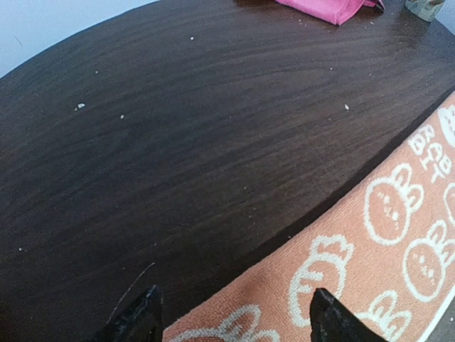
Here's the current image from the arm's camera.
Does the part of the orange towel at (379, 249) lie within pixel columns width / 2 to width?
Answer:
yes
Suppose a toy car drives from the orange towel at (379, 249) straight to the photo's right side. Does it have to cross the middle of the photo?
Answer:
no
